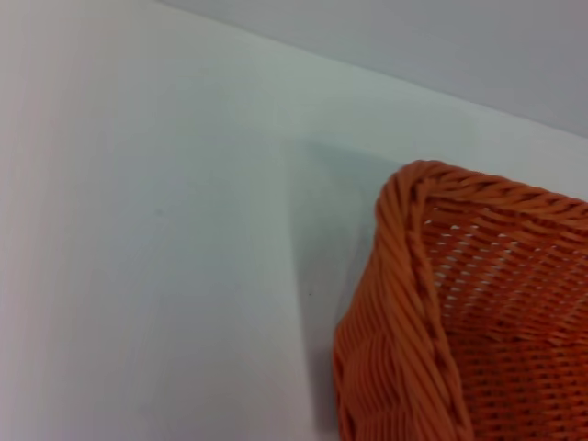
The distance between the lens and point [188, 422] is 21.4 centimeters.
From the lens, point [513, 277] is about 27.2 centimeters away.
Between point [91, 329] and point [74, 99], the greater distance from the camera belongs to point [74, 99].
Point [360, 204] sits 31.5 centimeters from the camera.
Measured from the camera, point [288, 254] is 27.5 centimeters away.
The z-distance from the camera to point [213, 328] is 23.8 centimeters.
